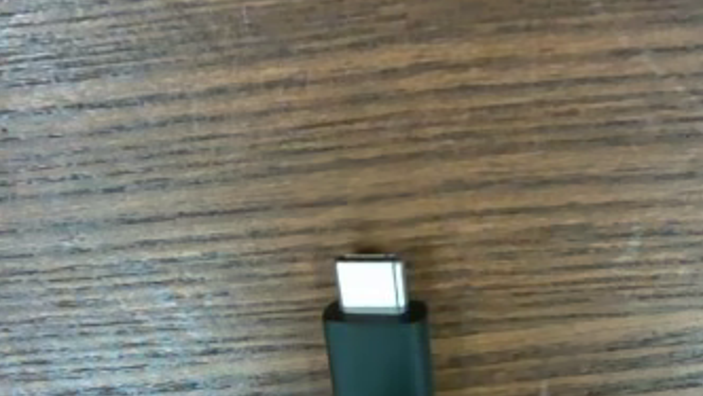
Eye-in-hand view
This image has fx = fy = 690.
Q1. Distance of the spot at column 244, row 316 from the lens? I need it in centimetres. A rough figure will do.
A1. 9 cm

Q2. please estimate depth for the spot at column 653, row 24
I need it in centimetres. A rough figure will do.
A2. 7 cm

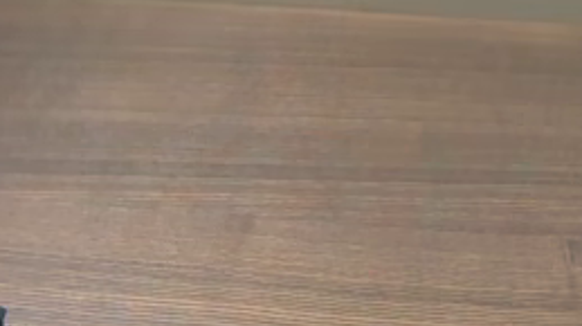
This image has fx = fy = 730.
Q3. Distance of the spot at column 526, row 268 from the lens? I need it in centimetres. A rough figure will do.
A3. 36 cm

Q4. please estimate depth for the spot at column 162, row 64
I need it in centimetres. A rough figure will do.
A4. 55 cm

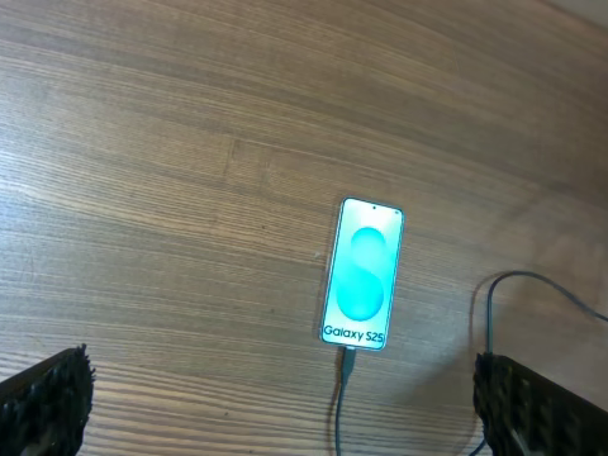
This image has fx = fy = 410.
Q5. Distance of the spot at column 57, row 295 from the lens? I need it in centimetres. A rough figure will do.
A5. 34 cm

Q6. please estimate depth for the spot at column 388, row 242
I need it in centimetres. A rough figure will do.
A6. 43 cm

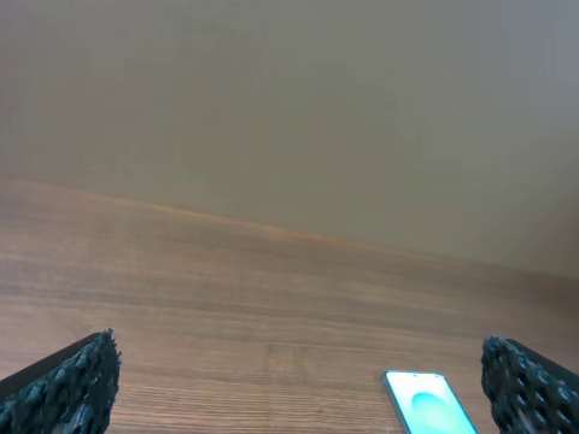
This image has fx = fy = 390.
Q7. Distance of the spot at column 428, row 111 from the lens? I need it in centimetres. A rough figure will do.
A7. 61 cm

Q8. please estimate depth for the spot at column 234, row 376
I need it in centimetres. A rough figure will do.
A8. 35 cm

